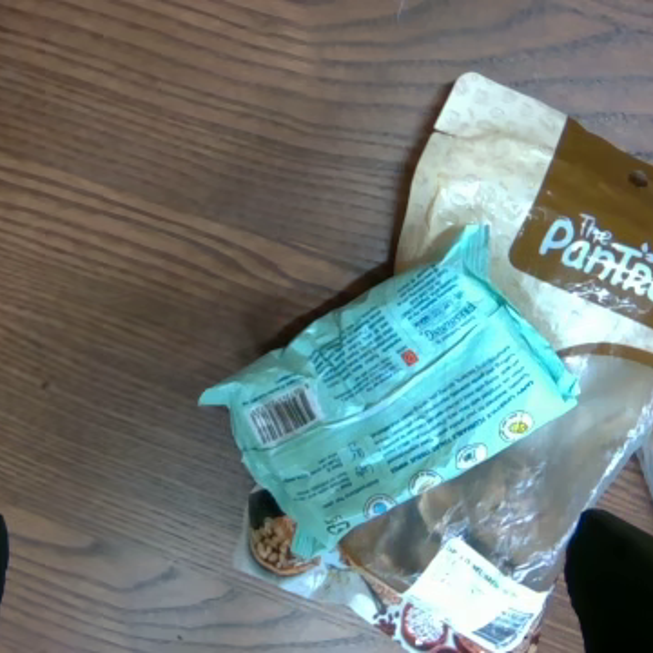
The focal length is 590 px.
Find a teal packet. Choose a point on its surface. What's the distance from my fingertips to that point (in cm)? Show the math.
Where the fingertips would meet: pixel (273, 537), depth: about 9.5 cm
Teal packet: pixel (419, 378), depth: about 21.4 cm
Ahead = object depth - fingertip depth = 21.4 - 9.5 = 11.9 cm
Right of the fingertips: about 5.2 cm
Down from the fingertips: about -1.6 cm
Distance = sqrt(ahead^2 + right^2 + down^2) = sqrt(11.9^2 + 5.2^2 + (-1.6)^2) = 13.1 cm
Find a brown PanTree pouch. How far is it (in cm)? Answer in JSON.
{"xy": [646, 278], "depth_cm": 20.5}
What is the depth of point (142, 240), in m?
0.263
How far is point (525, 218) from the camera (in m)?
0.213
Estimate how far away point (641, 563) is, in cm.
7.7
